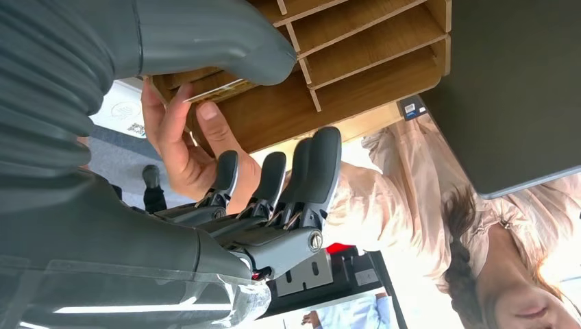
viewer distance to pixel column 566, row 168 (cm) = 15.2
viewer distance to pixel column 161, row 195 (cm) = 206.4
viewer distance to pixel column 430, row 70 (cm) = 22.2
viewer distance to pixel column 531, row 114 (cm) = 17.9
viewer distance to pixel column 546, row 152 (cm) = 16.1
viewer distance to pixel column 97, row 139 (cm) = 161.3
